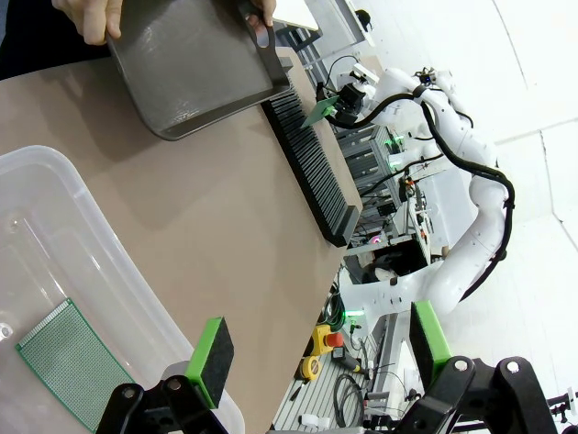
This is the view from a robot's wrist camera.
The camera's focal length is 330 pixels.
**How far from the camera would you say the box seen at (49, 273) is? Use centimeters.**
25.8 cm

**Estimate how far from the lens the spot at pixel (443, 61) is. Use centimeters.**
342.4 cm

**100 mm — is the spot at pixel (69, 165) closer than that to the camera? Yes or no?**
no

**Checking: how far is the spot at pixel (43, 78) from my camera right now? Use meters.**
0.285 m

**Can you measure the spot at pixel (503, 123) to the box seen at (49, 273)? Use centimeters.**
454.8 cm

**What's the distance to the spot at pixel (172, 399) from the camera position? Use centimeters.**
8.4 cm

